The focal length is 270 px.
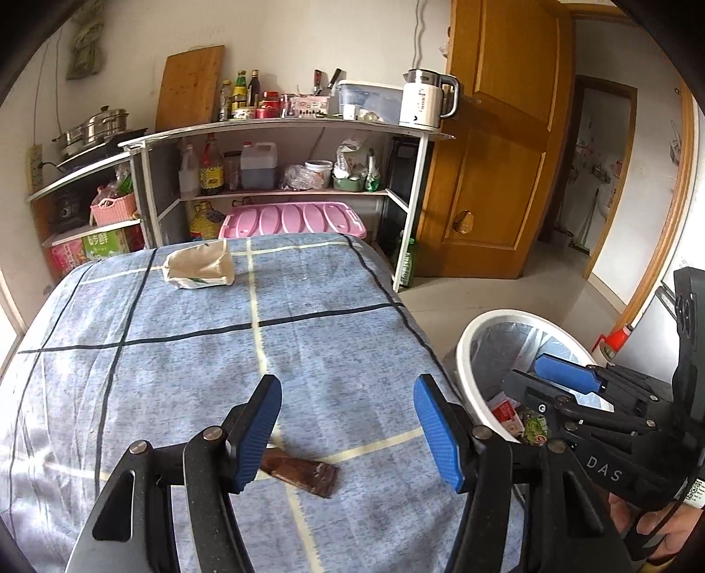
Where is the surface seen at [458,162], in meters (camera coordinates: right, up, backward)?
(0.479, 0.642, -0.998)

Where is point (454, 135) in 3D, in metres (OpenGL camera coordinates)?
(0.446, 0.734, -0.913)

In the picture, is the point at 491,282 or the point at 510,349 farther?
the point at 491,282

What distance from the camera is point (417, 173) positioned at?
0.888 meters

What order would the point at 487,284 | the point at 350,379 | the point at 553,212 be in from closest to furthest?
the point at 350,379 < the point at 487,284 < the point at 553,212

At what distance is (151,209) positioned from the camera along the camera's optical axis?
752mm

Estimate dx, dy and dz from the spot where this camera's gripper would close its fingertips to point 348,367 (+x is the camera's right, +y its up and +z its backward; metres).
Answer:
(-0.001, -0.019, -0.111)

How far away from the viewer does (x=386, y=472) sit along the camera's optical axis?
0.170 metres

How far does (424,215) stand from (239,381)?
1143mm

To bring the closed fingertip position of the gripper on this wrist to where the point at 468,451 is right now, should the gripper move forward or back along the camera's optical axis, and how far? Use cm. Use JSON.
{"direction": "back", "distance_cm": 6.3}

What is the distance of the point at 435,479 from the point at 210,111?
1395 mm

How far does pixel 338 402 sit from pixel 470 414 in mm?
123

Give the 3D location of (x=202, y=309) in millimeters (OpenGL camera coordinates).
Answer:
(-172, -1, -284)

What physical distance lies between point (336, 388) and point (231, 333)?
124mm

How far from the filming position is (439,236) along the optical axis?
48.45 inches

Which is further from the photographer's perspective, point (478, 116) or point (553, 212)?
point (553, 212)

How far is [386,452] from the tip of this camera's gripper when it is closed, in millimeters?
95

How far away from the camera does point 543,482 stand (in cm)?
5.0

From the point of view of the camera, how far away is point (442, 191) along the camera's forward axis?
1.087 metres

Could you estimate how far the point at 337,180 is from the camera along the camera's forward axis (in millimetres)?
1124

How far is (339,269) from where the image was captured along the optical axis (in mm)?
373

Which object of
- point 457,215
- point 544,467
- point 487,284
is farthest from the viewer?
point 487,284

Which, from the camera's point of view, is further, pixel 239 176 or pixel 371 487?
pixel 239 176

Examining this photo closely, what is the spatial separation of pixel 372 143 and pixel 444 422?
1.367 metres

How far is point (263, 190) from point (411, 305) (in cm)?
83.7

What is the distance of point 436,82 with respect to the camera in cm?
65.1

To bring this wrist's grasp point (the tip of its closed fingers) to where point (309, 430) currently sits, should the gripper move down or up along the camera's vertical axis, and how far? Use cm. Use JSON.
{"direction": "down", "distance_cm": 5.9}
